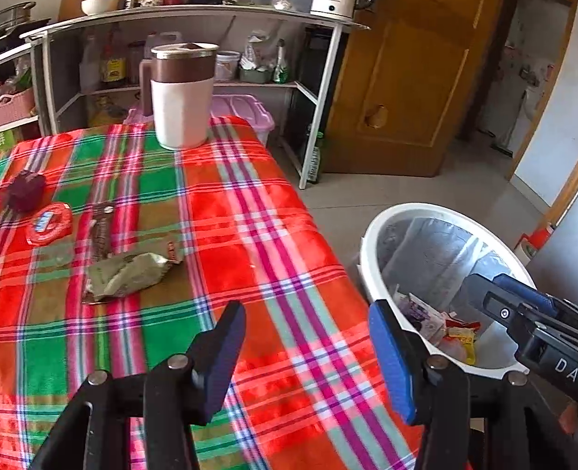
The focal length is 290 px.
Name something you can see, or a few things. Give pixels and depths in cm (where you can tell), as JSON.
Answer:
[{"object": "crumpled green wrapper", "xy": [128, 272], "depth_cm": 18.4}, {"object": "pitcher", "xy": [182, 95], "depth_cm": 29.9}, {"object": "plaid tablecloth", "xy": [217, 209], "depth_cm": 27.4}, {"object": "red lid", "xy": [49, 224]}]

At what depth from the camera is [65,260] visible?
0.195m

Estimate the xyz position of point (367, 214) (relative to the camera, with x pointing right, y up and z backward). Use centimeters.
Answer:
(33.6, 8.9, -119.3)

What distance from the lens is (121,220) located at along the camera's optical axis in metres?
0.243

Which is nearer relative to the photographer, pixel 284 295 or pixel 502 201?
pixel 284 295

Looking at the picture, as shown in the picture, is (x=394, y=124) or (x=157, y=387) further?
(x=394, y=124)

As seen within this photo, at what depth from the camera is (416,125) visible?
4.217 feet

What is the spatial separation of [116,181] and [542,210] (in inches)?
106.55

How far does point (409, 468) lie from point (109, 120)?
4.626ft

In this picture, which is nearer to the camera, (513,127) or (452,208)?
(452,208)

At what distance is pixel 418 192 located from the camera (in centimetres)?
142.2

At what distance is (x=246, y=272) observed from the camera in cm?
22.6

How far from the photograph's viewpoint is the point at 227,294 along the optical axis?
0.681ft

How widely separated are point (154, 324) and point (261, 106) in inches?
40.74

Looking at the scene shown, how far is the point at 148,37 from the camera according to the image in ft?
2.752

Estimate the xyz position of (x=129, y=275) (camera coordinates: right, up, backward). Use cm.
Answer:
(-11.7, -3.0, -18.5)

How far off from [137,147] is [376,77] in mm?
1084

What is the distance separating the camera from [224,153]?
356mm
